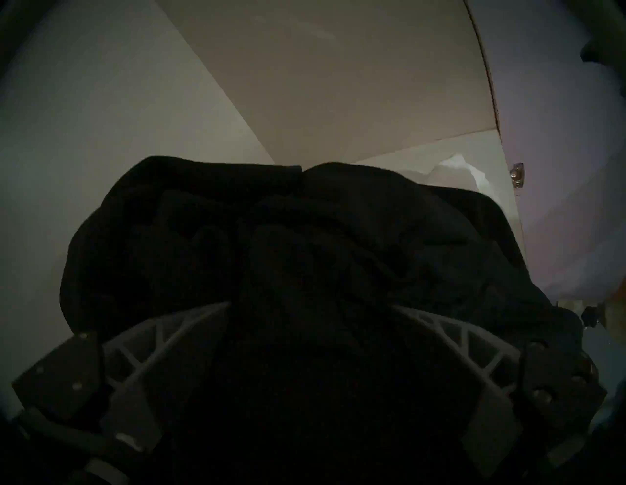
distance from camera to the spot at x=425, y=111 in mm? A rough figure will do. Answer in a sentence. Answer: The spot at x=425, y=111 has a depth from the camera of 418 mm.
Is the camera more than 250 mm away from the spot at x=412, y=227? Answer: no
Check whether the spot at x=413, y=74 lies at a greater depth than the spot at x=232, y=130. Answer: no
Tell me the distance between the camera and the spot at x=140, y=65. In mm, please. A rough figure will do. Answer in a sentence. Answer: The photo places the spot at x=140, y=65 at a depth of 377 mm.
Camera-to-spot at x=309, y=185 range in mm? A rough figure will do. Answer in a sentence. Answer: The z-distance from the camera to the spot at x=309, y=185 is 146 mm.
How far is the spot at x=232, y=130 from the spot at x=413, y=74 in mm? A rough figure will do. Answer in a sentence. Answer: The estimated distance from the spot at x=413, y=74 to the spot at x=232, y=130 is 407 mm.
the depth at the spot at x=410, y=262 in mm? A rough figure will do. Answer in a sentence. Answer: The range from the camera to the spot at x=410, y=262 is 120 mm.
